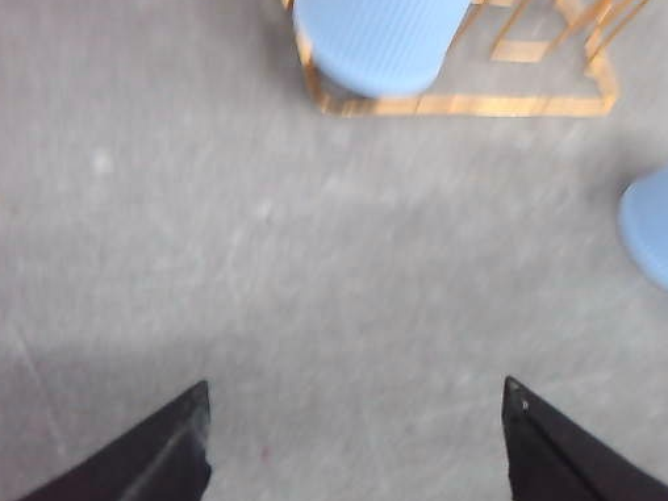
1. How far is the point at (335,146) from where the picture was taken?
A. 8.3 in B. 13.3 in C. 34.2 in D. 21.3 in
B. 13.3 in
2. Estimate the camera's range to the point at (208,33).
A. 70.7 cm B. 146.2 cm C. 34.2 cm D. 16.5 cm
C. 34.2 cm
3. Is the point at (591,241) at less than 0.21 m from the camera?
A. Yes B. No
B. No
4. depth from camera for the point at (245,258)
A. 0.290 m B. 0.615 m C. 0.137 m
A. 0.290 m
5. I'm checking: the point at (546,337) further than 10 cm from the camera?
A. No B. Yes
B. Yes
